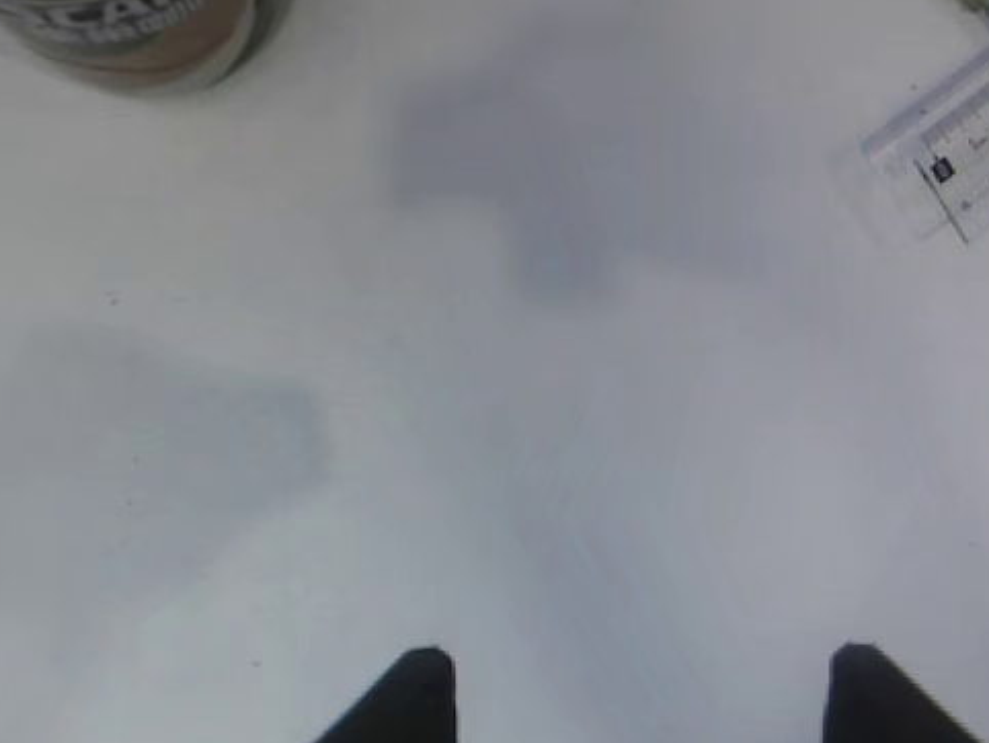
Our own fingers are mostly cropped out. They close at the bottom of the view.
the ruler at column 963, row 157 side-to-side offset from the gripper axis:
right 85 mm
side offset from the gripper to the bottle at column 111, row 40:
left 96 mm
the ruler forward distance from tips along the gripper's axis:
175 mm
the bottle at column 111, row 40 approach-axis distance ahead of gripper:
99 mm
